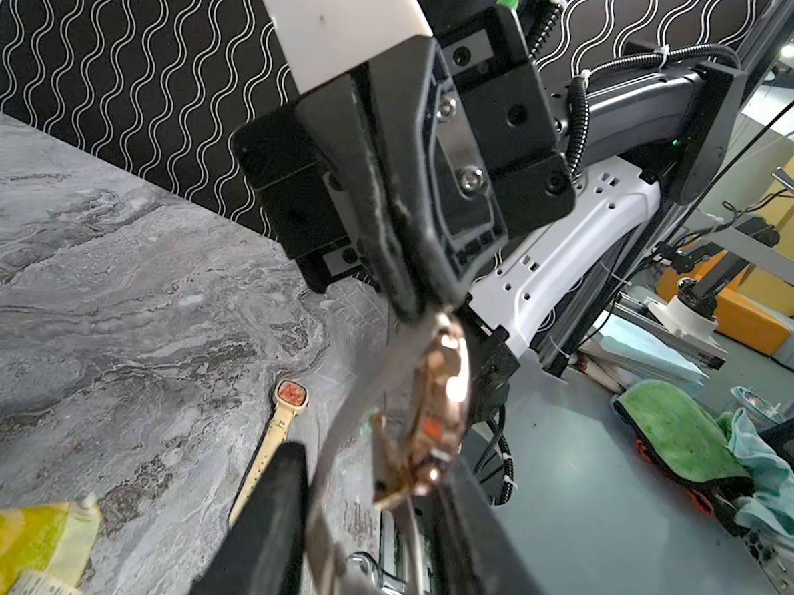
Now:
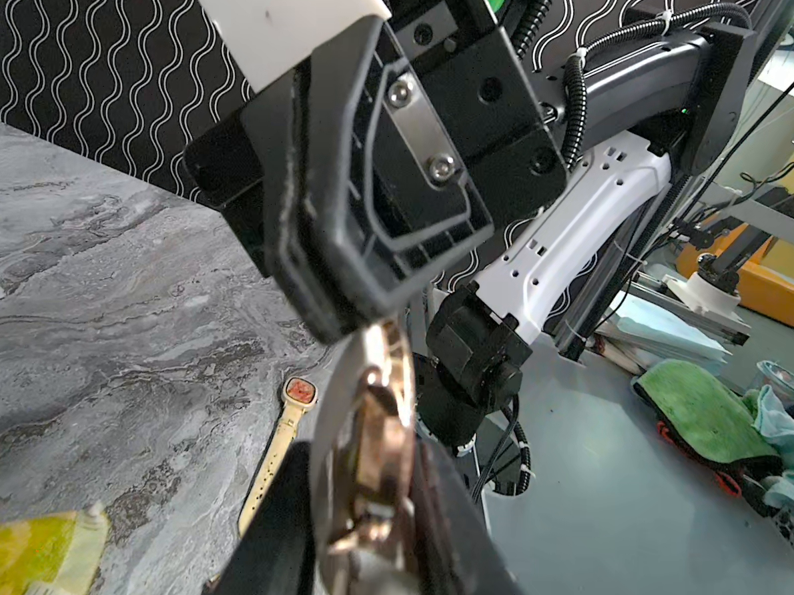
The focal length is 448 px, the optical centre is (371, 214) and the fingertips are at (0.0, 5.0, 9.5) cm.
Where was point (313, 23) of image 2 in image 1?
[368, 34]
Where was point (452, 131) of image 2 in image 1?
[481, 148]
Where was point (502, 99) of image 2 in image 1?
[526, 123]
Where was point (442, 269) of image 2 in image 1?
[475, 271]
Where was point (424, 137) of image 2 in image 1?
[457, 150]
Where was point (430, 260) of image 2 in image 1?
[469, 262]
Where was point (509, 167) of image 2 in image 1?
[527, 186]
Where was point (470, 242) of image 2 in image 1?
[492, 249]
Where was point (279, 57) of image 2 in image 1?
[331, 63]
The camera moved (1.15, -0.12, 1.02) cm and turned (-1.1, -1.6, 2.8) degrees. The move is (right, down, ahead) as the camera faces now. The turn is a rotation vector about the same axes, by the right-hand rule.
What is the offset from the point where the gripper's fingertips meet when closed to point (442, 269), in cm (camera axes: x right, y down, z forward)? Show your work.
Match in image 1: (475, 271)
Lens distortion: small
Corrected for the turn = (475, 271) rotated by (1.1, 1.6, -2.8) degrees = (491, 257)
Disparity in x = 491 - 442 = 49 px
Pixels from centre = 491 - 371 = 120 px
Depth = (focal length * move right - pixels from centre * move ahead) / disparity = (448 * 1.15 - 120 * 1.02) / 49 = (515.2 - 122.4) / 49 = 392.8 / 49 = 8.0 cm
Right of the camera = (x - centre x) * depth / focal length = (442 - 371) * 8.0 / 448 = 1.3 cm
Down from the camera = (y - centre y) * depth / focal length = (269 - 214) * 8.0 / 448 = 1.0 cm
Offset = (right, down, depth) - fingertips = (1.3, 1.0, 8.0) - (0.0, 5.0, 9.5) = (1.3, -4.0, -1.5) cm
Between the fingers? no
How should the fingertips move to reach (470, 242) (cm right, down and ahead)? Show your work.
Match in image 1: (492, 249)
Lens distortion: small
Corrected for the turn = (492, 249) rotated by (1.1, 1.6, -2.8) degrees = (507, 234)
Disparity in x = 507 - 470 = 37 px
Pixels from centre = 507 - 371 = 136 px
Depth = (focal length * move right - pixels from centre * move ahead) / disparity = (448 * 1.15 - 136 * 1.02) / 37 = (515.2 - 138.72) / 37 = 376.48 / 37 = 10.2 cm
Right of the camera = (x - centre x) * depth / focal length = (470 - 371) * 10.2 / 448 = 2.3 cm
Down from the camera = (y - centre y) * depth / focal length = (242 - 214) * 10.2 / 448 = 0.6 cm
Offset = (right, down, depth) - fingertips = (2.3, 0.6, 10.2) - (0.0, 5.0, 9.5) = (2.3, -4.4, 0.7) cm
Between the fingers? no
